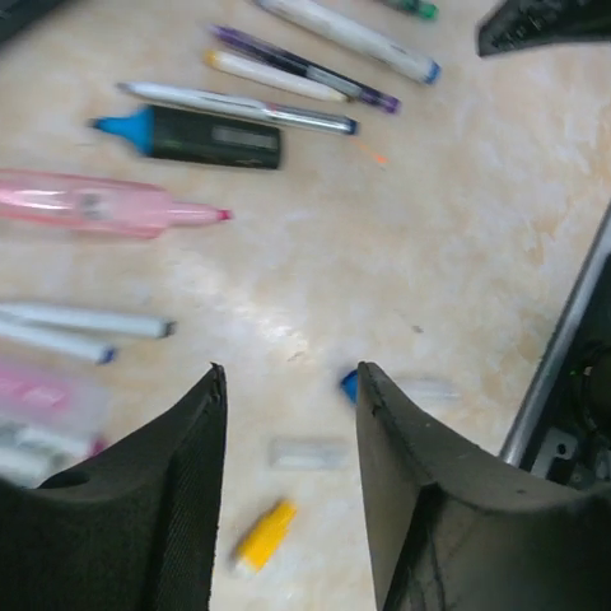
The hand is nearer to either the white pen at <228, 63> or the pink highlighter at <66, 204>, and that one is the pink highlighter.
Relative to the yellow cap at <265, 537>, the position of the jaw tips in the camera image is higher.
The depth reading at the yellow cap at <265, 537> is 10.6 in.
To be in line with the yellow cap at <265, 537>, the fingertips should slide 0.6 in to the left.
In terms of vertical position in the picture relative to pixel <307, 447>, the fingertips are further up.
